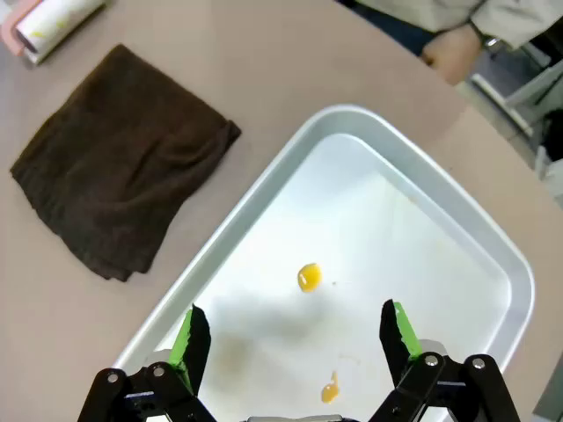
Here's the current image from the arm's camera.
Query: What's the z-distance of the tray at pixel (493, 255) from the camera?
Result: around 278 millimetres
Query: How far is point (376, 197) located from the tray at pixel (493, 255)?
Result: around 145 millimetres
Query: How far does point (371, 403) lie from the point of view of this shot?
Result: around 240 millimetres
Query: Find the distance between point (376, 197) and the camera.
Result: around 271 millimetres
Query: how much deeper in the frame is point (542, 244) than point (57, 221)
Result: around 71 millimetres
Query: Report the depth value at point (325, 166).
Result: around 268 millimetres
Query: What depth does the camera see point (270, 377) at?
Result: around 234 millimetres
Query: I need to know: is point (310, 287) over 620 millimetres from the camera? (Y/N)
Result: N
